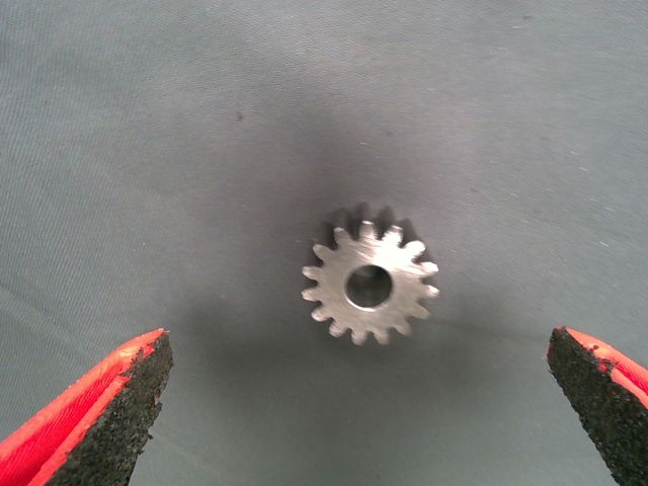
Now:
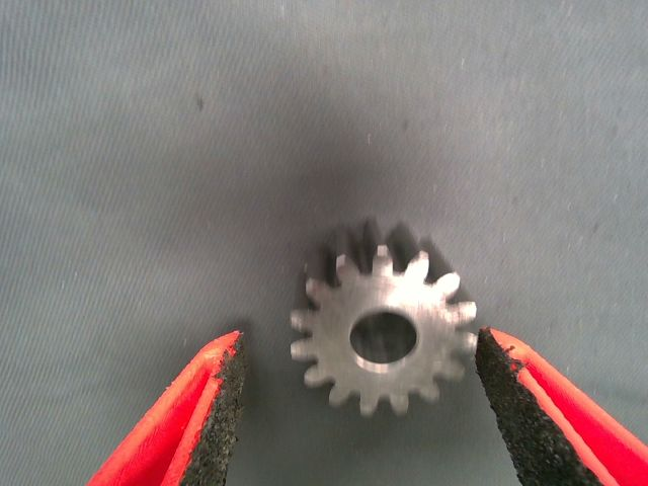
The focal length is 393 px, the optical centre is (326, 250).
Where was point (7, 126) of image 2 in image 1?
[101, 134]
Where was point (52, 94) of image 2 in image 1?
[134, 111]
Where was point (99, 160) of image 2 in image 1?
[165, 158]
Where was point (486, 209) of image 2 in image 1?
[450, 197]
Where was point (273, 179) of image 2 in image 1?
[292, 173]
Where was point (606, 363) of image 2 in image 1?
[549, 320]
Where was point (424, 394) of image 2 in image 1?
[400, 330]
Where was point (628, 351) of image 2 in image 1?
[566, 311]
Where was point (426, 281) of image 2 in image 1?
[398, 246]
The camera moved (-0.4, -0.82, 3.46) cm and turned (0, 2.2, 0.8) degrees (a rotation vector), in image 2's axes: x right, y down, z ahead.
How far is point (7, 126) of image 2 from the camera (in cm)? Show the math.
In image 1: (101, 134)
Lens distortion: small
Corrected for the turn = (101, 134) rotated by (0, -2.2, -0.8) degrees = (79, 135)
Disparity in x = 79 - 7 = 72 px
Pixels from centre = 79 - 326 = -247 px
Depth = (focal length * move right - pixels from centre * move ahead) / disparity = (393 * (-0.4) - (-247) * 3.46) / 72 = (-157.2 - (-854.62)) / 72 = 697.42 / 72 = 9.7 cm
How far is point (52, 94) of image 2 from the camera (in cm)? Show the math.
In image 1: (134, 111)
Lens distortion: small
Corrected for the turn = (134, 111) rotated by (0, -2.2, -0.8) degrees = (113, 111)
Disparity in x = 113 - 52 = 61 px
Pixels from centre = 113 - 326 = -213 px
Depth = (focal length * move right - pixels from centre * move ahead) / disparity = (393 * (-0.4) - (-213) * 3.46) / 61 = (-157.2 - (-736.98)) / 61 = 579.78 / 61 = 9.5 cm
